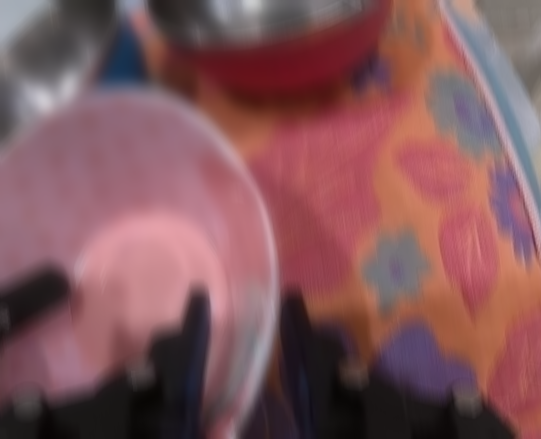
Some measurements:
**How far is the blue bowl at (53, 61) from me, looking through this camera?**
Maybe 19 centimetres.

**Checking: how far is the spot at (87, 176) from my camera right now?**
15 centimetres.

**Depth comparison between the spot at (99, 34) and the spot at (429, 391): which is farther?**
The spot at (99, 34), by depth.

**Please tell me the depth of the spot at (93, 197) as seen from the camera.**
16 centimetres or so.

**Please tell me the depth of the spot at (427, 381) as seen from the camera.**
Around 12 centimetres.

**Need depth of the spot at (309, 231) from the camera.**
That's 15 centimetres.

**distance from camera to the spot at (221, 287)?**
About 15 centimetres from the camera.

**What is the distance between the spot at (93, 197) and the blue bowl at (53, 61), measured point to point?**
Looks like 11 centimetres.

